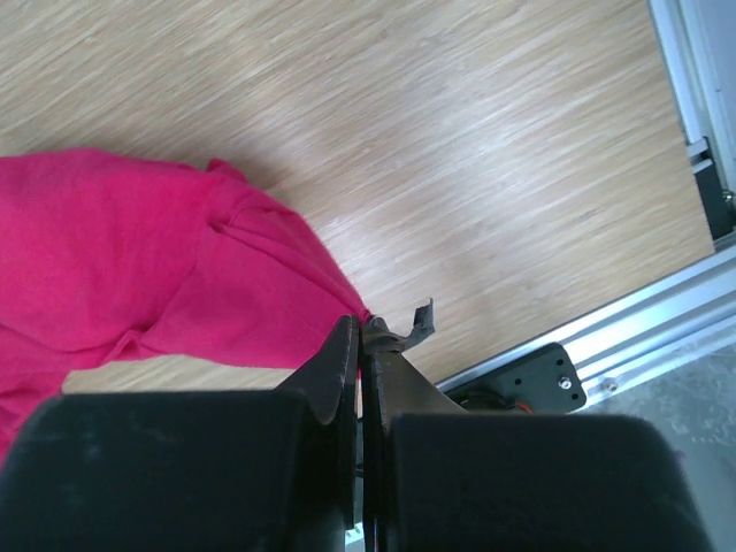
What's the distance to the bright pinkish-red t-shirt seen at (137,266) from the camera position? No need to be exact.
Approximately 34 cm.
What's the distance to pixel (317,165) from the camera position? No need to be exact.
Approximately 35 cm.
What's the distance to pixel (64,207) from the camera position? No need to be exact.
Approximately 32 cm.
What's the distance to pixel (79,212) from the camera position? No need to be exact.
Approximately 32 cm.
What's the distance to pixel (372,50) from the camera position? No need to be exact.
Approximately 32 cm.
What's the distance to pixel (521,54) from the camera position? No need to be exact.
Approximately 32 cm.
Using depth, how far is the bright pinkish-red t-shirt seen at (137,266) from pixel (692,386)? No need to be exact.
~49 cm
